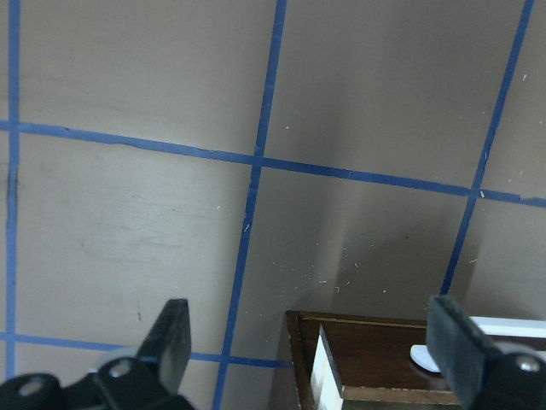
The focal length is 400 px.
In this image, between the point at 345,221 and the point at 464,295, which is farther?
the point at 464,295

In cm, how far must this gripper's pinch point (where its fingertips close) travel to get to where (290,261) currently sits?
28.2

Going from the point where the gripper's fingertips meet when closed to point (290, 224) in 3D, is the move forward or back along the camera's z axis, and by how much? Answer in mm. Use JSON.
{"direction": "forward", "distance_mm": 270}

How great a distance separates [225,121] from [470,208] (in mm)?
282

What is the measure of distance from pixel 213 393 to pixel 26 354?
216mm

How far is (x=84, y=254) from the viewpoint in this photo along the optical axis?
0.42 m

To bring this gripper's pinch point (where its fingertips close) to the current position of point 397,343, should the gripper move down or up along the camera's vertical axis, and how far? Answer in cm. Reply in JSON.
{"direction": "down", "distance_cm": 7.1}

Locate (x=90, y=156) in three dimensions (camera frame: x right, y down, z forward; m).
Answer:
(-0.189, -0.047, 0.397)

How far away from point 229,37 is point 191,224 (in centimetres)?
19.1

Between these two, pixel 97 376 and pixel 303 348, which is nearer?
pixel 97 376

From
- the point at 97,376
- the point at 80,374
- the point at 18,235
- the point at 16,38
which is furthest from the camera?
the point at 80,374

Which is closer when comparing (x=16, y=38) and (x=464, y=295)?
(x=16, y=38)

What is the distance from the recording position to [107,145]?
396 millimetres

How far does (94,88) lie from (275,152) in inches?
7.27

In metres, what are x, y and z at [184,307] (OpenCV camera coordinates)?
(-0.033, 0.035, 0.137)

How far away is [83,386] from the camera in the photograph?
3.86 inches

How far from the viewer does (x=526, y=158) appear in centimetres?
43.0

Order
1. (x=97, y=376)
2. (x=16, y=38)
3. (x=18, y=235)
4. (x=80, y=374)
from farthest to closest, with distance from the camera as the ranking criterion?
1. (x=80, y=374)
2. (x=18, y=235)
3. (x=16, y=38)
4. (x=97, y=376)

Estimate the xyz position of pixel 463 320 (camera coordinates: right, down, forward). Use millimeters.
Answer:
(56, 35, 120)

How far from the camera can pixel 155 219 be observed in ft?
1.37

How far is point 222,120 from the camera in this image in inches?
15.65

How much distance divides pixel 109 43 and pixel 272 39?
15.3 centimetres

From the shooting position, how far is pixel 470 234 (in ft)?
1.47

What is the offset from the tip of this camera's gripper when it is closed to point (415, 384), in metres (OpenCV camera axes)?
(0.079, 0.083, 0.108)

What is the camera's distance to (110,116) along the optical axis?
0.39 m

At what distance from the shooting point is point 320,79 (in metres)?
0.39

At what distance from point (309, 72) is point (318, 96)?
0.03 metres
